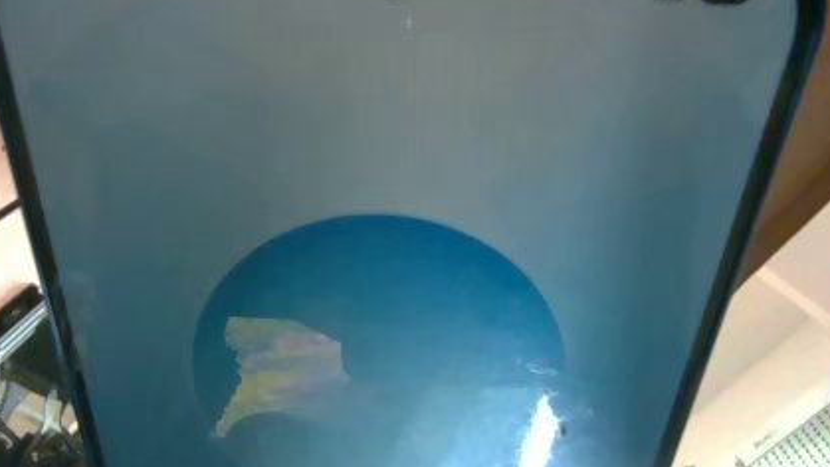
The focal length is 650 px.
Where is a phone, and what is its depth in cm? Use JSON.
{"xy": [395, 139], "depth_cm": 6.4}
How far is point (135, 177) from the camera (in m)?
0.067
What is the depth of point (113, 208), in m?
0.068
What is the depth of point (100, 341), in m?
0.076
